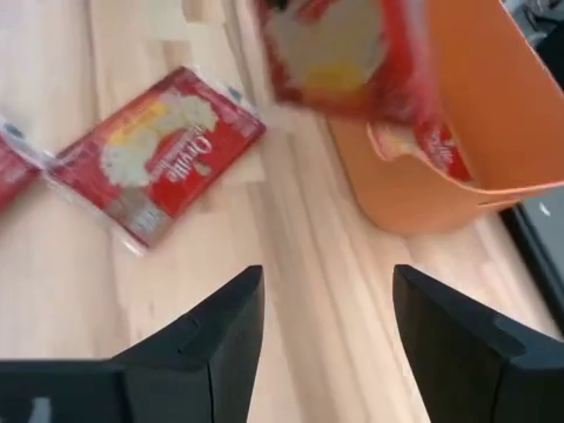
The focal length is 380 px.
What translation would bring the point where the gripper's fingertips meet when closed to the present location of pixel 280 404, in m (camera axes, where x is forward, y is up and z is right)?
(0.167, -0.122, -0.016)

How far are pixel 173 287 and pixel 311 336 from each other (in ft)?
0.379

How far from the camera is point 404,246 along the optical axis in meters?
0.362

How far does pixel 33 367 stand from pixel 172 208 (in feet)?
0.929

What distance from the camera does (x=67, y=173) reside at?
30.3cm

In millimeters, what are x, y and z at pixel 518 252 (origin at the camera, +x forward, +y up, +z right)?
(394, -43, 254)

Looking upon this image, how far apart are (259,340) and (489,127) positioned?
0.394 m

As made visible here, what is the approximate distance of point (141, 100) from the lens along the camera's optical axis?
0.347m

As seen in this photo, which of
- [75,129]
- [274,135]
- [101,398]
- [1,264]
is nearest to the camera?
[101,398]

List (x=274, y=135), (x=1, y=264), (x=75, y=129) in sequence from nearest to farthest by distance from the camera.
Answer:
1. (x=1, y=264)
2. (x=75, y=129)
3. (x=274, y=135)

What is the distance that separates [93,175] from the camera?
306mm

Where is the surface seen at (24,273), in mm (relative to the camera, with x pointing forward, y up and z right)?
(272, -43, -181)

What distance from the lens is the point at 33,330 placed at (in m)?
0.258

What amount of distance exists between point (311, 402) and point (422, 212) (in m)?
0.174

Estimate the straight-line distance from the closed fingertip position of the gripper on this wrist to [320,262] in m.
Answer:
0.227

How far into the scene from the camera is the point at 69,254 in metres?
0.285

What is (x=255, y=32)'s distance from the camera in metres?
0.438

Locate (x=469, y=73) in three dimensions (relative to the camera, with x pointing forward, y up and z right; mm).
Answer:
(413, 153, 208)

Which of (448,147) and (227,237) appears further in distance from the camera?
(448,147)

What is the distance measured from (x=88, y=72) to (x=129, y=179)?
12.7 centimetres

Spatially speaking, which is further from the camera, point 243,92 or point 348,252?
point 243,92

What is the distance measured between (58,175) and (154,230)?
85mm

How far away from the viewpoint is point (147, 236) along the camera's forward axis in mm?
300

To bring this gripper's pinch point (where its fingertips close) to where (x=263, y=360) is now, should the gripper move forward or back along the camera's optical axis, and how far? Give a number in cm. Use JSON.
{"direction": "forward", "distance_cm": 17.8}

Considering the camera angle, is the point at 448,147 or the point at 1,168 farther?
the point at 448,147

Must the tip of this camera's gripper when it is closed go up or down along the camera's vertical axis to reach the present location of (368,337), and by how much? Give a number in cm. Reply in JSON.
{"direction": "down", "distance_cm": 8.6}

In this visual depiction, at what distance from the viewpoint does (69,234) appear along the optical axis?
29.1 centimetres
